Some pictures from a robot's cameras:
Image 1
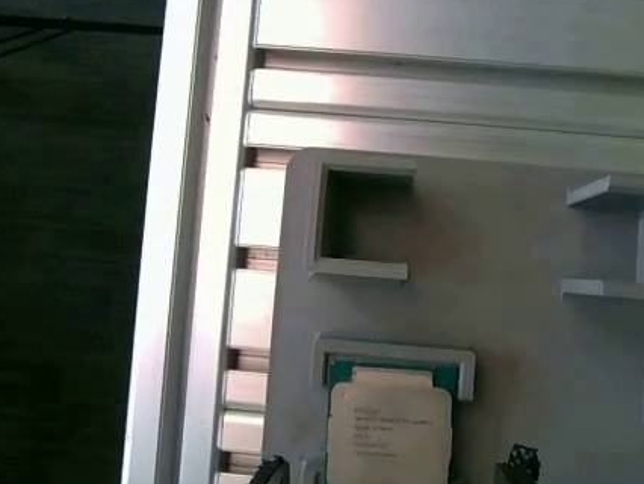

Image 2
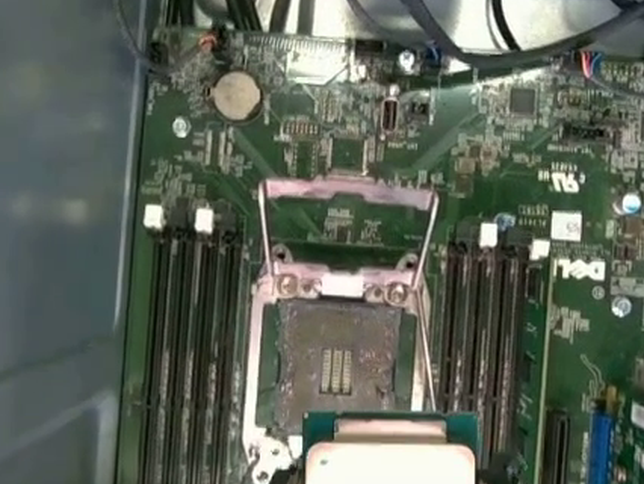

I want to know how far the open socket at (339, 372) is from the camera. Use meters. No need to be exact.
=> 0.25 m
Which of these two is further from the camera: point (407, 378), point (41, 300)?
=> Point (407, 378)
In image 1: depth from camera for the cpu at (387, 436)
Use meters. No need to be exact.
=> 0.21 m
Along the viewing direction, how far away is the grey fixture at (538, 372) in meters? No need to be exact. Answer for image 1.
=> 0.22 m
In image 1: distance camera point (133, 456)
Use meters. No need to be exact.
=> 0.24 m
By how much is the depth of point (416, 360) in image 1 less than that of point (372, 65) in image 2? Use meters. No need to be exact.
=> 0.05 m
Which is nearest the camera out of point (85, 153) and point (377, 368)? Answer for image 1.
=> Point (377, 368)
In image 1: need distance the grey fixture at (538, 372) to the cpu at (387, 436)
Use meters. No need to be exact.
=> 0.06 m
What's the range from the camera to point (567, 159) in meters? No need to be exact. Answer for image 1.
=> 0.23 m
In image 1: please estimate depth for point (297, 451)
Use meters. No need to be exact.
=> 0.23 m
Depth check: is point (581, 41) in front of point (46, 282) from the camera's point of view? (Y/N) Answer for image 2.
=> N
